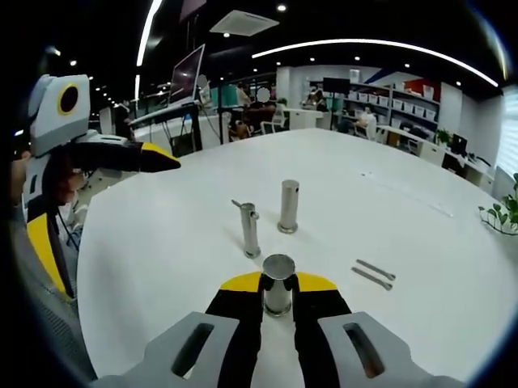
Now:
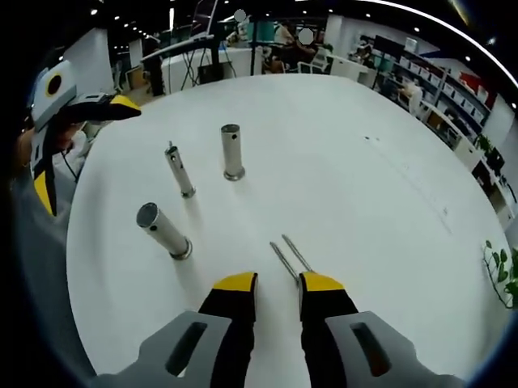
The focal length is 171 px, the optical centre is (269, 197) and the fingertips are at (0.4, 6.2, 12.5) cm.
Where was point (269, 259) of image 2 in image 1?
[362, 284]
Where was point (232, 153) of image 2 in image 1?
[291, 205]
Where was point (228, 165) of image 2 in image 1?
[284, 218]
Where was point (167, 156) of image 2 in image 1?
[243, 213]
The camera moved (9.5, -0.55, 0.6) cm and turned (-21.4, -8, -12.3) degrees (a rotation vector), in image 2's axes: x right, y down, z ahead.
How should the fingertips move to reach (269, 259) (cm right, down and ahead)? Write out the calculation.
In image 1: (362, 284)
Lens distortion: too large to triangulate
Estimated depth ≈ 14.6 cm
Right of the camera ≈ -0.1 cm
Down from the camera ≈ 5.6 cm
Offset = (right, down, depth) - fingertips = (-0.1, 5.6, 14.6) - (0.4, 6.2, 12.5) = (-0.5, -0.6, 2.1) cm
Would closing now pinch that exact spot? no
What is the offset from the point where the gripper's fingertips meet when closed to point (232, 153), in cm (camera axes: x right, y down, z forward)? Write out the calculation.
In image 1: (291, 205)
Lens distortion: small
With the camera's turn undone = (291, 205) rotated by (21.4, 8, 12.3) degrees = (323, 147)
Disparity in x = 323 - 232 = 91 px
Pixels from centre = 323 - 269 = 54 px
Depth = (focal length · move right - pixels from centre · move ahead) / disparity = (171 · 9.5 - 54 · 0.6) / 91 = (1624.5 - 32.4) / 91 = 1592.1 / 91 = 17.5 cm
Right of the camera ≈ -3.9 cm
Down from the camera ≈ -4.7 cm
Offset = (right, down, depth) - fingertips = (-3.9, -4.7, 17.5) - (0.4, 6.2, 12.5) = (-4.3, -10.9, 5.0) cm
Would closing now pinch that exact spot? no
